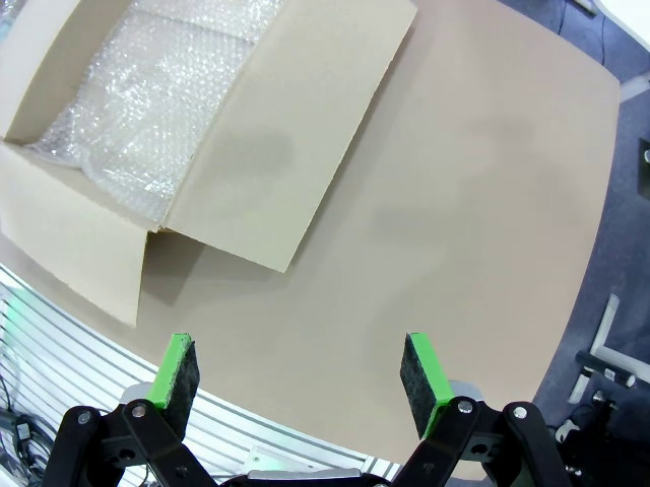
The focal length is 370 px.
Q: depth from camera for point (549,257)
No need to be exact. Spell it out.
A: Thirty-seven centimetres
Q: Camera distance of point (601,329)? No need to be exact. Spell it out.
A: One hundred seventeen centimetres
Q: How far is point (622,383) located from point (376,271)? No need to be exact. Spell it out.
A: One hundred eighteen centimetres
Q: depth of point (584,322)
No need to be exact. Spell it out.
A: One hundred nineteen centimetres
